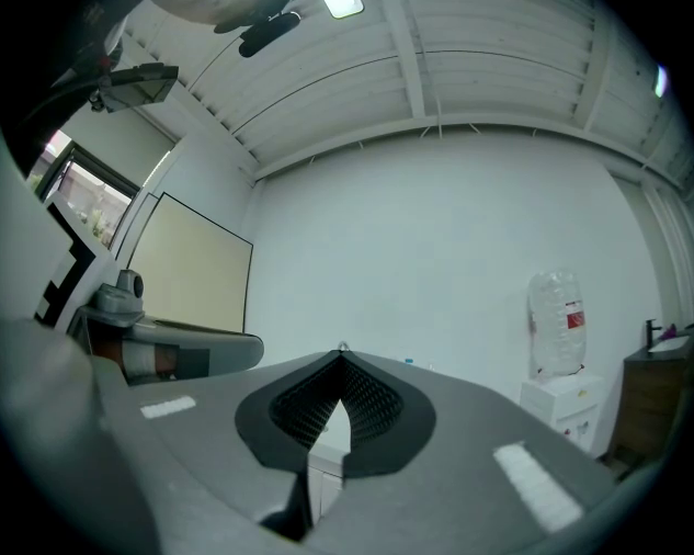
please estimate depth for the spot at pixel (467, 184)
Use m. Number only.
0.849
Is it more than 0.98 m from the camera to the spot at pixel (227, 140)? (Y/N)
Y
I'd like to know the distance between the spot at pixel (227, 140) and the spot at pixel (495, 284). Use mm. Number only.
2579
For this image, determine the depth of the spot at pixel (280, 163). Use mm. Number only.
1477
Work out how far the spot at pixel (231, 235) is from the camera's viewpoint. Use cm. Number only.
120.6
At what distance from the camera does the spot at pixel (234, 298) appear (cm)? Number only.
113.6
